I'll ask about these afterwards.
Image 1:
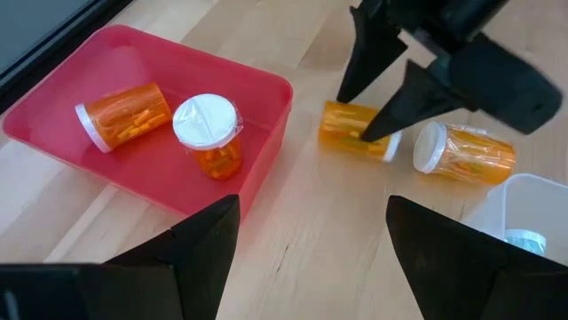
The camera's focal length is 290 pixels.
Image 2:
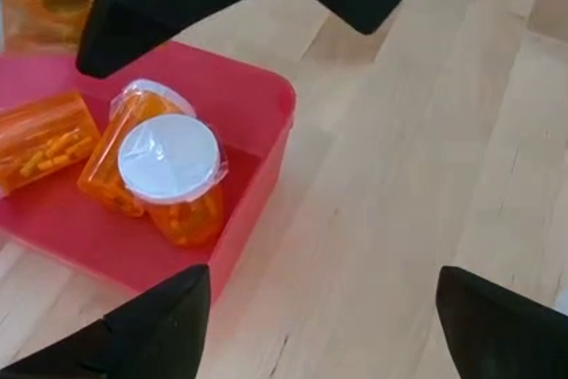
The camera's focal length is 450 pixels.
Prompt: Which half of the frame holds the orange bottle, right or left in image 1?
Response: Left

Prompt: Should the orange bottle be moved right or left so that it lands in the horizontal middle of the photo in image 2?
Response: Right

